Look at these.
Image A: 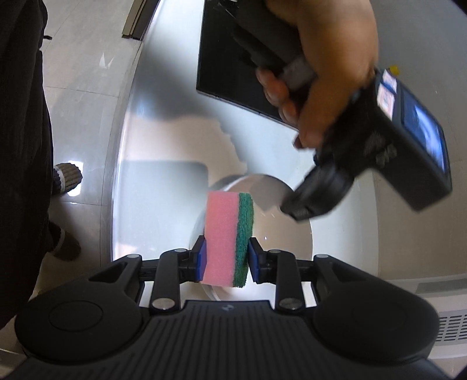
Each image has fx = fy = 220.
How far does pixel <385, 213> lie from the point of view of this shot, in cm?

46.8 cm.

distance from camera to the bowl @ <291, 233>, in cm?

27.0 cm.

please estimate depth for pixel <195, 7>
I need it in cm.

32.6 cm.

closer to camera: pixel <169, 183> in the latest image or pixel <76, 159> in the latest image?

Pixel <169, 183> in the latest image.

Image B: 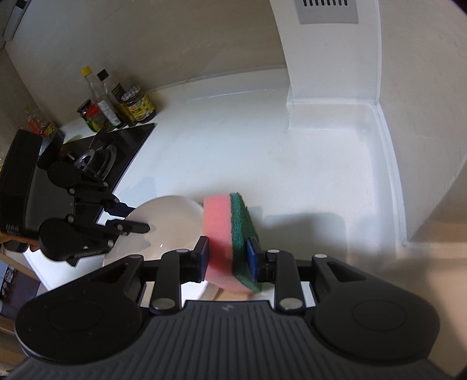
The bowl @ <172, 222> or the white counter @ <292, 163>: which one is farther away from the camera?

The white counter.

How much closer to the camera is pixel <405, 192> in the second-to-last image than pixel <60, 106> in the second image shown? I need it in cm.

64.6 cm.

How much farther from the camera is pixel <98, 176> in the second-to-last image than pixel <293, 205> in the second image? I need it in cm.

64.1 cm.

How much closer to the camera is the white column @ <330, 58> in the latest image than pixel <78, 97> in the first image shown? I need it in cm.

62.7 cm.

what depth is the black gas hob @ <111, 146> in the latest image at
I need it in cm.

54.1 cm.

